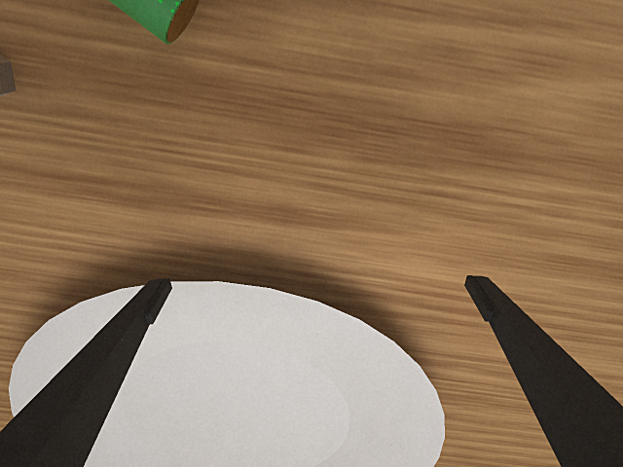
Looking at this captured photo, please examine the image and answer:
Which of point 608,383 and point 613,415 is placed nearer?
point 613,415

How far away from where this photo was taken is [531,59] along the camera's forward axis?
11.7 centimetres

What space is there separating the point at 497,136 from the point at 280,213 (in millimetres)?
85

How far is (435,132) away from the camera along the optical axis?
0.130m

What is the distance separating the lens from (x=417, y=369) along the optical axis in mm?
165

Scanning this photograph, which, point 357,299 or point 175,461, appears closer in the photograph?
point 357,299

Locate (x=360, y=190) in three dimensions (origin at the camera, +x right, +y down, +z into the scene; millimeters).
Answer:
(19, -17, 141)

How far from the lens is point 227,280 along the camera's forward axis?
165mm

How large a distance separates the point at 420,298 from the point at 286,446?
133mm

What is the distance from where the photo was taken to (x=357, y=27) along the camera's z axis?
0.113 metres

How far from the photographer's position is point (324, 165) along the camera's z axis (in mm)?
137

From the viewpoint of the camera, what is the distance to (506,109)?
0.125m

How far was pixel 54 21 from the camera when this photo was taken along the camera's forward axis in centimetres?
11.4

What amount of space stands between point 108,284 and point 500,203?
17.2 centimetres

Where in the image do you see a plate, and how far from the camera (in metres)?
(246, 383), 0.195 metres

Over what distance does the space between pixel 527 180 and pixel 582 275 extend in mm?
58

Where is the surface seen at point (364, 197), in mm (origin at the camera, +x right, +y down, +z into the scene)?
(21, -14, 143)
